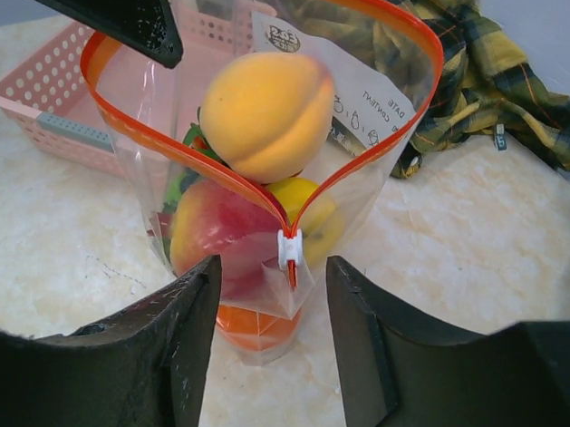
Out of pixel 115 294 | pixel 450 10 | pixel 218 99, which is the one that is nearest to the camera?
pixel 218 99

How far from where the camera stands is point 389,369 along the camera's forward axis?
0.217ft

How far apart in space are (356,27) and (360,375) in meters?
0.175

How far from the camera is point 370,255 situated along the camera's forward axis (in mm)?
385

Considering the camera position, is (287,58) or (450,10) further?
(450,10)

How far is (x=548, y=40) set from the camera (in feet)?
1.567

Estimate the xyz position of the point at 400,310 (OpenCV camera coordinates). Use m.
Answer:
(0.029, 0.025, 0.090)

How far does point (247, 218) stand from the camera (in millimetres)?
185

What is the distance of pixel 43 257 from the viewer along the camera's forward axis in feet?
1.112

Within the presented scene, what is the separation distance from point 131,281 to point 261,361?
0.474 feet

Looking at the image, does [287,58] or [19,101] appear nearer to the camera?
[287,58]

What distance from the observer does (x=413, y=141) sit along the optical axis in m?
0.441

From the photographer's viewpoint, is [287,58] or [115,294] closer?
[287,58]

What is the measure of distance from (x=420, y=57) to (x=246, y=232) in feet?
0.406

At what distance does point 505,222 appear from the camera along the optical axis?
43.3 centimetres

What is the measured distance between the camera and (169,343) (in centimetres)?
7.6

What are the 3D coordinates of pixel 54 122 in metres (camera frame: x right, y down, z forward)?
(-0.214, -0.084, 0.326)

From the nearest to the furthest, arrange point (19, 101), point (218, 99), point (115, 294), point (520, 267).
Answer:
point (218, 99) < point (115, 294) < point (19, 101) < point (520, 267)

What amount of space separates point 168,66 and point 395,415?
0.618ft

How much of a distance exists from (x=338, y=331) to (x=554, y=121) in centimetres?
51.8

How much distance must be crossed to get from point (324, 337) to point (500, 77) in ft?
1.459

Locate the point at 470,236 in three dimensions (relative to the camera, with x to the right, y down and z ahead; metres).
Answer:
(0.218, 0.027, 0.415)

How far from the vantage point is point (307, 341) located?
0.328 metres
